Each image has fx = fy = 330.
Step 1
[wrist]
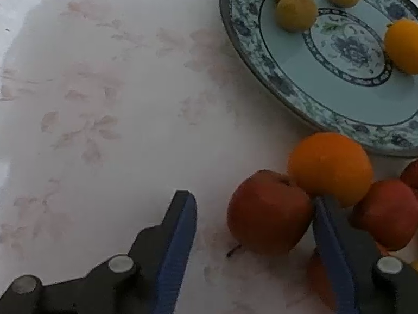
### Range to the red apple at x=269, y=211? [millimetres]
The red apple at x=269, y=211 sits about 109mm away.

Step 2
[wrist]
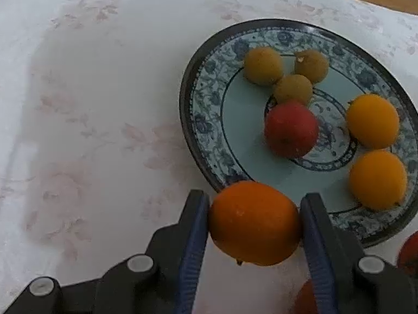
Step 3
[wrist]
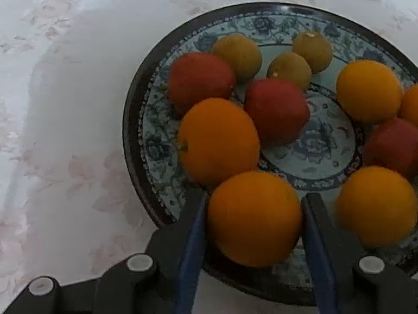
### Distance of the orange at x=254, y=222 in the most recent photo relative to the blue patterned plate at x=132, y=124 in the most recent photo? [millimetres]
That's roughly 72mm.

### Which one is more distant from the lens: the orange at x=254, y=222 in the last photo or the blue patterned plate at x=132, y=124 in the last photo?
The blue patterned plate is the farther one.

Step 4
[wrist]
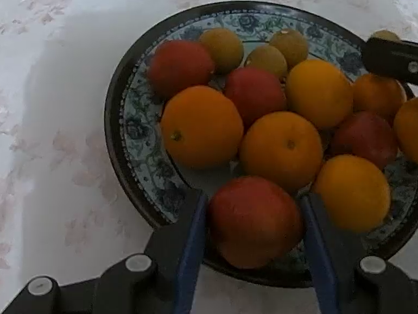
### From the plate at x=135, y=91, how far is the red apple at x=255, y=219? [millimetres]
The distance is about 93mm.

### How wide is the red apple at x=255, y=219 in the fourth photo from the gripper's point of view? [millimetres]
roughly 31mm

